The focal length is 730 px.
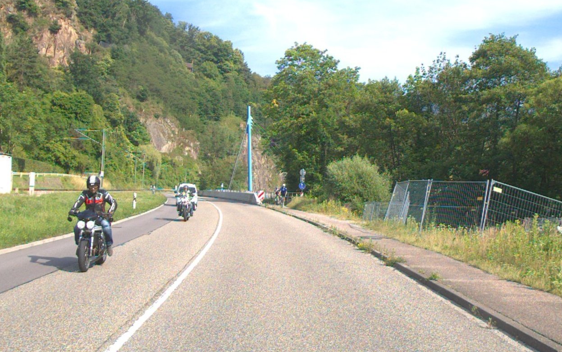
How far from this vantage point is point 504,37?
53.4m

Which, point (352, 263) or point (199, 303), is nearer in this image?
point (199, 303)

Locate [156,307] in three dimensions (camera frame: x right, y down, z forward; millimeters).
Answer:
(-1625, 1628, 9449)

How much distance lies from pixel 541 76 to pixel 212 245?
3821 cm

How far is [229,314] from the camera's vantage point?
9095mm

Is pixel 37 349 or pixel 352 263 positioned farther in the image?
pixel 352 263

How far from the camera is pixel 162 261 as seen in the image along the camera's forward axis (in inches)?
612

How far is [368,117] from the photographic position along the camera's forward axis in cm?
6837

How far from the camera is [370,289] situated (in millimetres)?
11398

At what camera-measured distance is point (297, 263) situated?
15.4 metres

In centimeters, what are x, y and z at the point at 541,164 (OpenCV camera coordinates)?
(1782, -74, 4975)

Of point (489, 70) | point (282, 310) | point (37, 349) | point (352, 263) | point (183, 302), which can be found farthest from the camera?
point (489, 70)

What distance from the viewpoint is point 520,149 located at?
4590 centimetres

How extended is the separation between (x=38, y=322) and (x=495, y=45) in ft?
159

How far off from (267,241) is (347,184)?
96.5 feet

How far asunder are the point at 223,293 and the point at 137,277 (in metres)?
2.51

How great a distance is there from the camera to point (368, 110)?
6871 centimetres

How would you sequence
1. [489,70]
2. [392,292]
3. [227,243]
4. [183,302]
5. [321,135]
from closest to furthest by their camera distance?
[183,302], [392,292], [227,243], [489,70], [321,135]

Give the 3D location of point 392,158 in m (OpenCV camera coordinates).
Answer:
(10.68, -1.57, 69.81)

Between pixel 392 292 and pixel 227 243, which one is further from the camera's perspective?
pixel 227 243

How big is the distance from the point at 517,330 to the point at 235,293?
434 centimetres

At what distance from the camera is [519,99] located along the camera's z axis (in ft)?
168

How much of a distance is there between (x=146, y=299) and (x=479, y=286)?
4987mm
